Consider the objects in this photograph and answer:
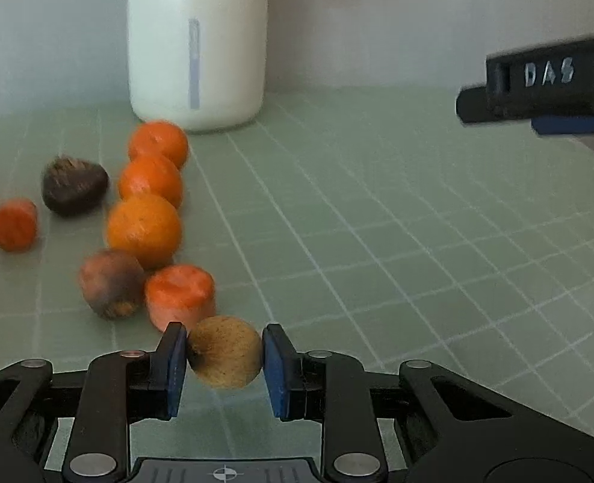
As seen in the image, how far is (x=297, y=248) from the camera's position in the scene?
0.848 feet

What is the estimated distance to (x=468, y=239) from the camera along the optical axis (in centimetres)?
28.7

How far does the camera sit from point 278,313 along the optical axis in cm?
21.4

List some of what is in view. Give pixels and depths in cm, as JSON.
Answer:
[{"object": "brown kiwi", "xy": [225, 352], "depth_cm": 12.9}, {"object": "green gridded table", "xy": [407, 232], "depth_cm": 28.6}]

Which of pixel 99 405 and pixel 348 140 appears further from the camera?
pixel 348 140

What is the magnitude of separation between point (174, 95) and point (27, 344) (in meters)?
0.25

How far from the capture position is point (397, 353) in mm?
200

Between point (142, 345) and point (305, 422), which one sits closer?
point (305, 422)

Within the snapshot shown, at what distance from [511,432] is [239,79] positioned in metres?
0.36

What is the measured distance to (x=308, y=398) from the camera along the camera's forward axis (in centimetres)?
10.2

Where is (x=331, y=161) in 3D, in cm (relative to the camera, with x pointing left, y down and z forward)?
(-2.8, -6.4, 36.0)

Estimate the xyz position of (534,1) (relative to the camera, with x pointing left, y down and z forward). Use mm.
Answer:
(-403, -375, 581)

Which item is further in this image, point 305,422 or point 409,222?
point 409,222

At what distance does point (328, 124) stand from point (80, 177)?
0.825ft

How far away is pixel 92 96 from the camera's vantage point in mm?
442

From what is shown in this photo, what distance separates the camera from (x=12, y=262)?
214 mm

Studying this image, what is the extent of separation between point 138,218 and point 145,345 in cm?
6.3

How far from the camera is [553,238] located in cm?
30.0
